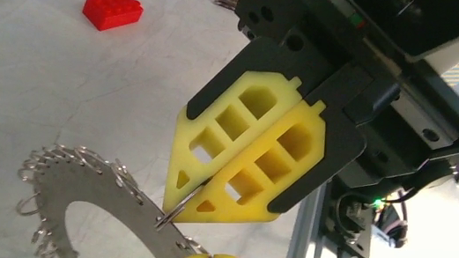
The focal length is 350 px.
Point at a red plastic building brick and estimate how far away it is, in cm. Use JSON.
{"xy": [111, 11], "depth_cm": 38.0}
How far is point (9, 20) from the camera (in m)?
0.324
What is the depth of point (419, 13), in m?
0.083
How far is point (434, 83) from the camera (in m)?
0.117
